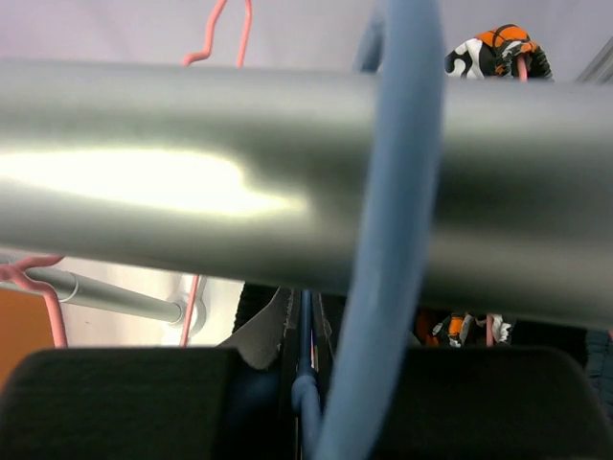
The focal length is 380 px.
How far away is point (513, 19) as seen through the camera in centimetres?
45.4

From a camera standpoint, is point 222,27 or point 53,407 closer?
point 53,407

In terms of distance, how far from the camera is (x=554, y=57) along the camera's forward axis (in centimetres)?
51.9

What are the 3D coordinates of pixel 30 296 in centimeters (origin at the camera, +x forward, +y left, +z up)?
(48.9, 37.0, -8.2)

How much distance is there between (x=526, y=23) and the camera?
1.506 ft

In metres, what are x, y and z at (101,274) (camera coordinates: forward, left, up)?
(0.554, 0.311, -0.060)

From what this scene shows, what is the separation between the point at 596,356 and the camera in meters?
0.207

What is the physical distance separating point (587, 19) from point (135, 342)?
722mm

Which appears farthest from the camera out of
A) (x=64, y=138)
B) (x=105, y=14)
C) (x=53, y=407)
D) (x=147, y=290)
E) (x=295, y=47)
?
(x=147, y=290)

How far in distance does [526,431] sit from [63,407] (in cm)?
3.7

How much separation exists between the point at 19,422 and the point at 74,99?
0.139ft

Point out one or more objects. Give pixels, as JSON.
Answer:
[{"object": "rail", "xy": [192, 192]}, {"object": "blue hanger", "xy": [397, 192]}]

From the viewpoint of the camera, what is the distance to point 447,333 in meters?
0.218

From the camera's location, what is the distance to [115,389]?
0.031 m

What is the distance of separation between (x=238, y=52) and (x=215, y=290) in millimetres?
317

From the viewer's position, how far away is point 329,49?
47.8 centimetres

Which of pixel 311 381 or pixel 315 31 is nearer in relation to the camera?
pixel 311 381

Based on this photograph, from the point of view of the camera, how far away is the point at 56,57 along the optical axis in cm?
45.8
